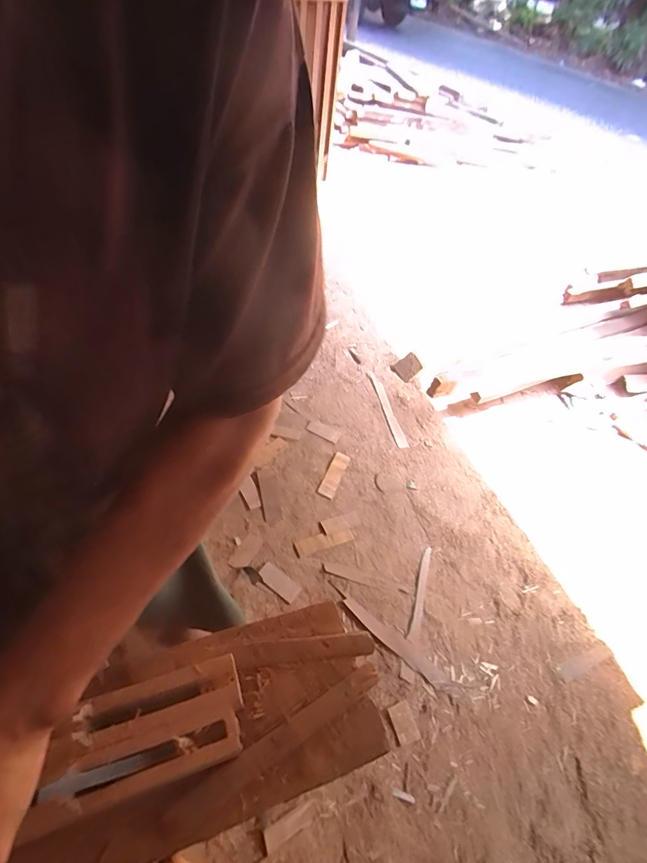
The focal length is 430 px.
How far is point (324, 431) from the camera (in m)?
1.591
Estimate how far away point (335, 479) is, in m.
1.474
